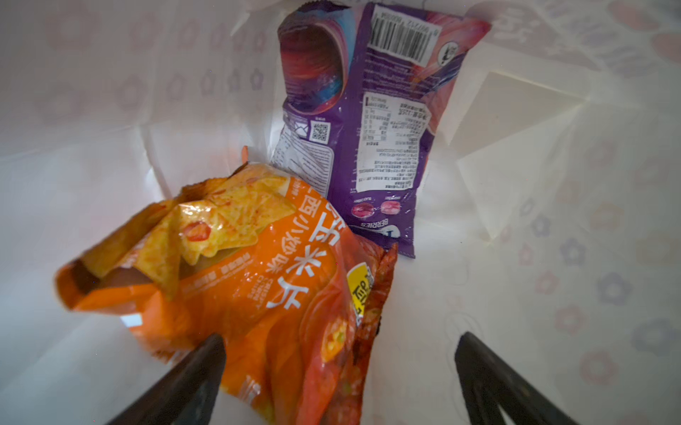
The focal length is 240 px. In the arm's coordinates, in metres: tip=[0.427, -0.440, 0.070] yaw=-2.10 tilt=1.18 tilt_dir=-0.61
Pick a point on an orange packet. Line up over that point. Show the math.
Orange packet: at (258, 280)
Where the gripper would land: (319, 367)
Offset right in the image ≈ -0.039 m
Offset up in the image ≈ 0.031 m
Image right, in the arm's axes = (cos(yaw), sin(yaw)) = (cos(-2.10), sin(-2.10)) = (-0.505, -0.863)
Image up, in the arm's axes = (-sin(yaw), cos(yaw)) = (0.863, -0.505)
Move = offset right * image right + offset up * image up = -0.039 * (-0.505, -0.863) + 0.031 * (0.863, -0.505) = (0.046, 0.018) m
New position = tip + move = (0.427, -0.440) + (0.046, 0.018) = (0.473, -0.422) m
Distance to move = sqrt(0.046^2 + 0.018^2) = 0.049 m
Lined up before the move (within 0.02 m)? 0.049 >= 0.02, so no
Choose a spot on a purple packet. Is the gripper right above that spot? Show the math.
Purple packet: at (367, 121)
Where the gripper would land: (319, 367)
Offset right in the image ≈ 0.016 m
Offset up in the image ≈ 0.125 m
Image right, in the arm's axes = (cos(yaw), sin(yaw)) = (cos(-2.10), sin(-2.10)) = (-0.505, -0.863)
Image up, in the arm's axes = (-sin(yaw), cos(yaw)) = (0.863, -0.505)
Move = offset right * image right + offset up * image up = 0.016 * (-0.505, -0.863) + 0.125 * (0.863, -0.505) = (0.100, -0.077) m
New position = tip + move = (0.427, -0.440) + (0.100, -0.077) = (0.527, -0.517) m
Distance to move = sqrt(0.100^2 + (-0.077)^2) = 0.126 m
Lined up (within 0.02 m)? 0.126 >= 0.02, so no
